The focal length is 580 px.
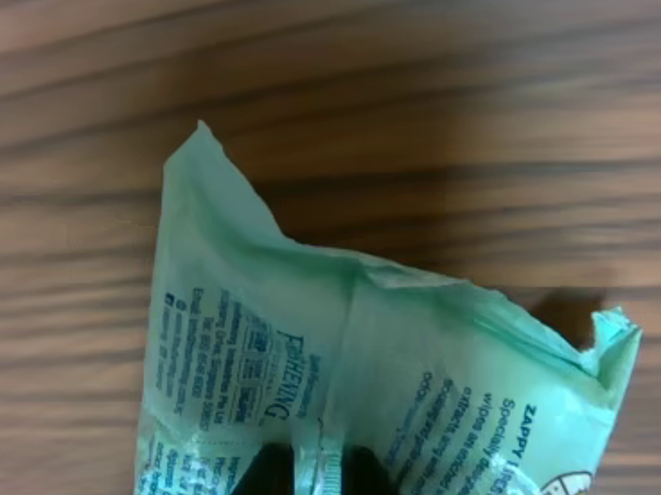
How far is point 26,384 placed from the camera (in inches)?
4.42

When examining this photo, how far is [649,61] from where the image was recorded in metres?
0.089

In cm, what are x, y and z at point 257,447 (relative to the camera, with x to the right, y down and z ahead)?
(-1.2, 3.3, 9.5)

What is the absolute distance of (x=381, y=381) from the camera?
9.1 centimetres

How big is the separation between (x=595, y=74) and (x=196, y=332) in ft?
0.244

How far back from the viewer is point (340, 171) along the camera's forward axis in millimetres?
97

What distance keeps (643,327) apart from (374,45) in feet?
0.222

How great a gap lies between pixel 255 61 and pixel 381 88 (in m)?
0.020

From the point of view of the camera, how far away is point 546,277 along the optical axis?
0.101 meters

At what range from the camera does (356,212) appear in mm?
99

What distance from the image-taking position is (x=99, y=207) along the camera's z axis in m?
0.101

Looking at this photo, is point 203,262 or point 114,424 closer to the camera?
point 203,262

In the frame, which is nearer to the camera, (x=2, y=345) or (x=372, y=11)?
(x=372, y=11)

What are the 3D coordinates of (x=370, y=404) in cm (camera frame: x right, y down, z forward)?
(0.6, 2.5, 9.2)

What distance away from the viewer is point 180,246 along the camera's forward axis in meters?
0.093

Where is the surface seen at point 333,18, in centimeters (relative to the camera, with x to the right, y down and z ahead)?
(0.0, -3.5, 9.0)

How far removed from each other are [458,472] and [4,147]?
92 mm

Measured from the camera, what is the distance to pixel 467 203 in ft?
0.320

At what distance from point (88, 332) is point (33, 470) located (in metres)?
0.036

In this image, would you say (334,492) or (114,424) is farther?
(114,424)

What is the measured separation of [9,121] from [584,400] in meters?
0.104
